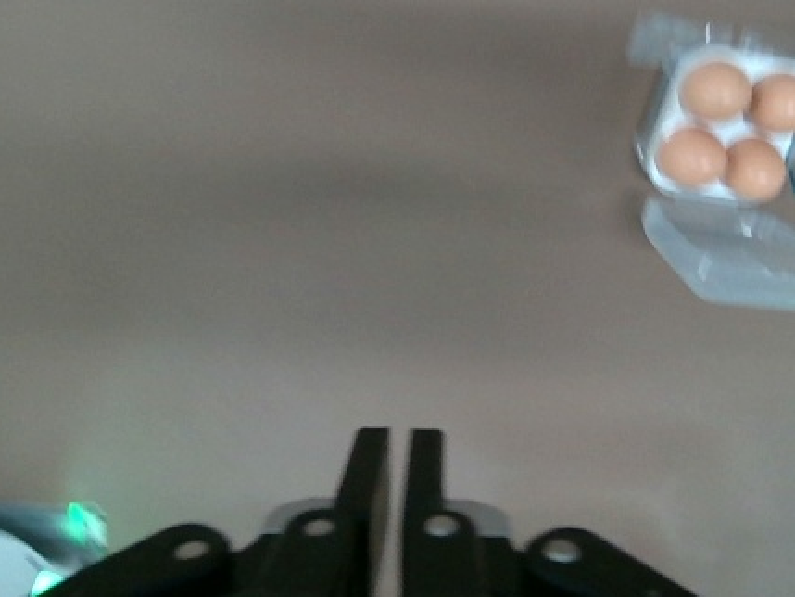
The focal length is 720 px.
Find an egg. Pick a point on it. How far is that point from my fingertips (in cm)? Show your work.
Where the fingertips would meet: pixel (399, 472), depth ≈ 16.4 cm
Egg: pixel (692, 156), depth ≈ 45.7 cm
Ahead = object depth - fingertip depth = 45.7 - 16.4 = 29.3 cm
Right of the fingertips ≈ 16.8 cm
Down from the fingertips ≈ -9.0 cm
Distance = √(ahead² + right² + down²) = √(29.3² + 16.8² + (-9.0)²) = 35.0 cm
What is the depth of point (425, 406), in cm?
59.6
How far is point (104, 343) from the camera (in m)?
0.528
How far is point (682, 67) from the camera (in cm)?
46.2
